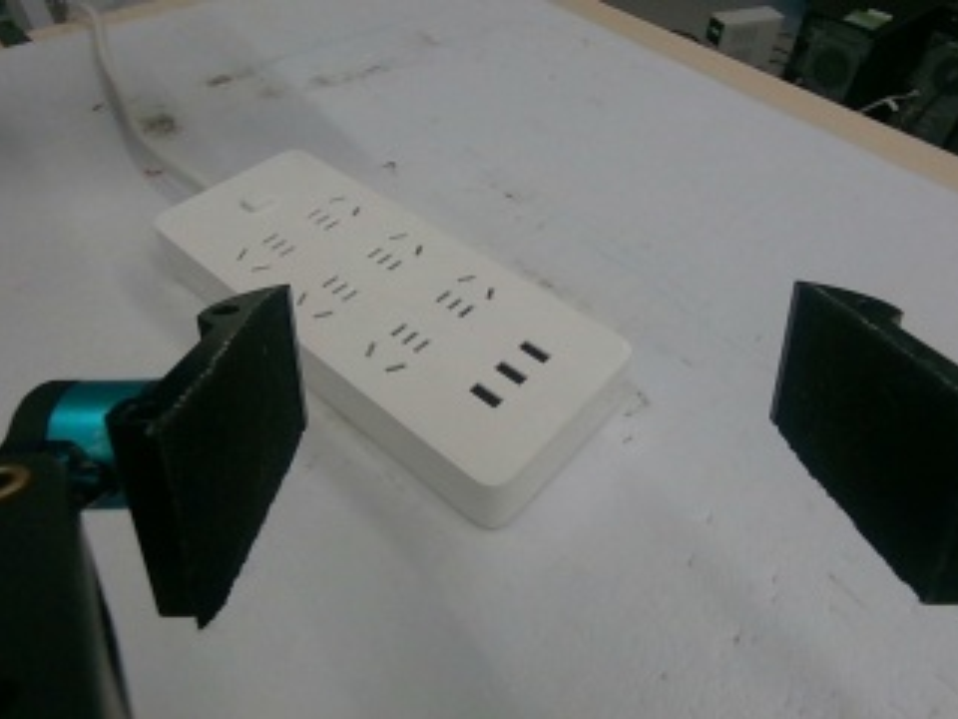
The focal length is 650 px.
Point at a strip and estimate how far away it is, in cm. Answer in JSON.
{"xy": [399, 346], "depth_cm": 24.9}
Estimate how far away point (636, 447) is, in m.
0.255
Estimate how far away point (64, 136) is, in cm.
40.4
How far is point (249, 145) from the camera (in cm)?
39.7
